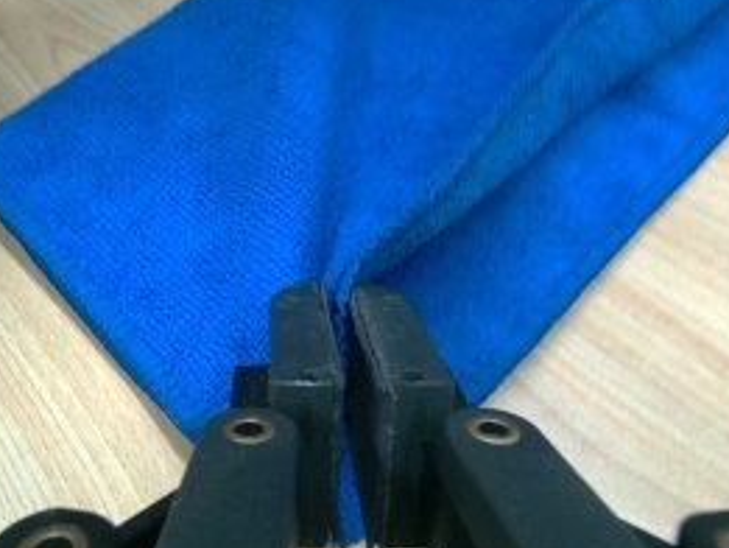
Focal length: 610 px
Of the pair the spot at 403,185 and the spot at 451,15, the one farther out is the spot at 451,15.
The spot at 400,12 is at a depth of 7.7 inches.
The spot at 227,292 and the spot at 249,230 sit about 0.8 inches from each other.
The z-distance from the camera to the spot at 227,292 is 5.3 inches.
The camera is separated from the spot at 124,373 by 5.3 inches.
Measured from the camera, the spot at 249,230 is 5.8 inches away.
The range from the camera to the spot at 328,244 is 5.6 inches.
